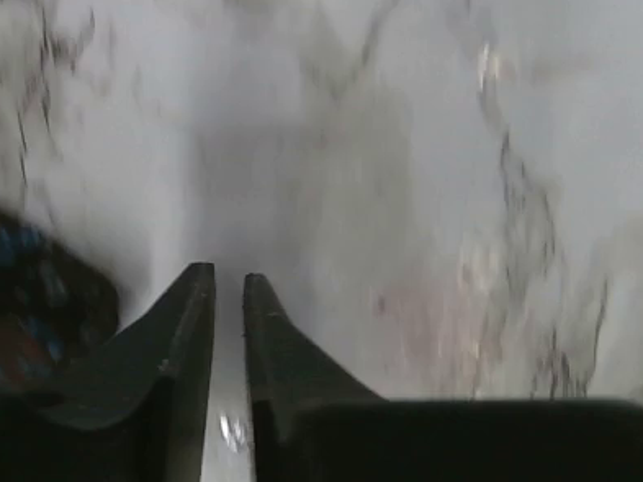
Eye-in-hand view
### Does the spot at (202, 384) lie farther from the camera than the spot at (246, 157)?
No

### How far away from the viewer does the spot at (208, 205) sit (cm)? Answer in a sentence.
From the viewpoint of this photo, the spot at (208, 205) is 15 cm away.

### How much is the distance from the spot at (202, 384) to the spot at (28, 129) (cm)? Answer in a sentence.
Between the spot at (202, 384) and the spot at (28, 129), the distance is 8 cm.

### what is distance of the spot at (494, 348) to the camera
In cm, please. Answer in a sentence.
The scene depth at the spot at (494, 348) is 16 cm.

